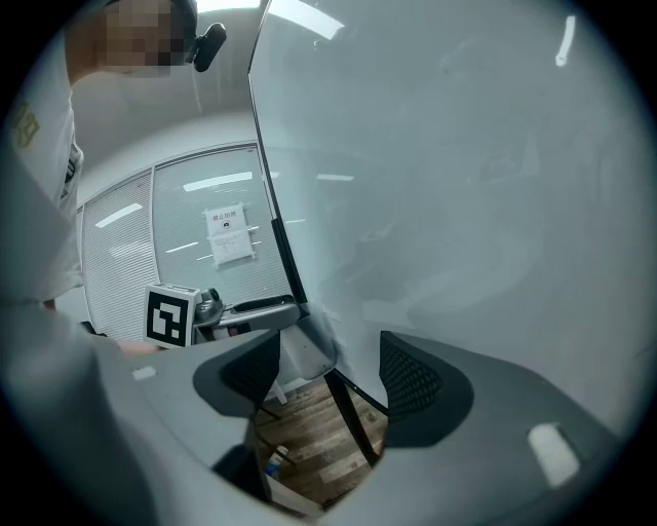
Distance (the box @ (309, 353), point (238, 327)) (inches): 4.0
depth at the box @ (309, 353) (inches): 7.6
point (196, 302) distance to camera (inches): 5.9
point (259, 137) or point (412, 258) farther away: point (259, 137)
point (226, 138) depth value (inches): 44.9
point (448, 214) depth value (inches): 2.4
